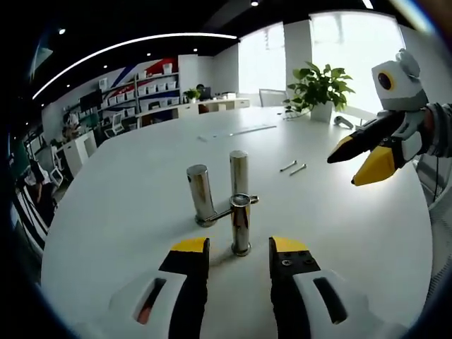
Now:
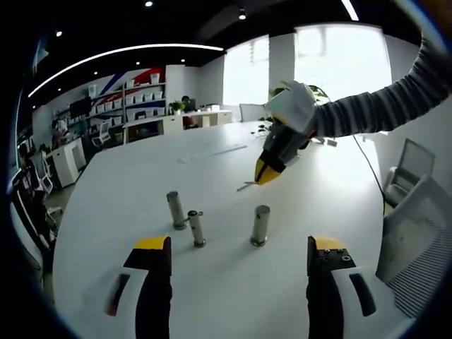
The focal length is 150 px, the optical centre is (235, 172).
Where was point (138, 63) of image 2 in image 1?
[148, 54]
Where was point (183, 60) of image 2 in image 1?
[195, 49]
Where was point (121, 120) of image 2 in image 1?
[134, 111]
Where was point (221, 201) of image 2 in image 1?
[261, 185]
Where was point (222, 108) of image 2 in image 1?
[239, 96]
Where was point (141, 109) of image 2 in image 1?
[155, 100]
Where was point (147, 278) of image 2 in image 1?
on the gripper
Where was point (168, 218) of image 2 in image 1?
[190, 210]
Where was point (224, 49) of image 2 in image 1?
[237, 37]
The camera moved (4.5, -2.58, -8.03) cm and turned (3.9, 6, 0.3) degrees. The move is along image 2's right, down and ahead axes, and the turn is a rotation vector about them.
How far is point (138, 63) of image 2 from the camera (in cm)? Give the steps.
Same point in image 1: (148, 54)
Lens distortion: too large to triangulate
Depth ≈ 320.3 cm
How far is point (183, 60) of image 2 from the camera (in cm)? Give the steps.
Same point in image 1: (195, 49)
Lens distortion: too large to triangulate
Depth ≈ 414.1 cm
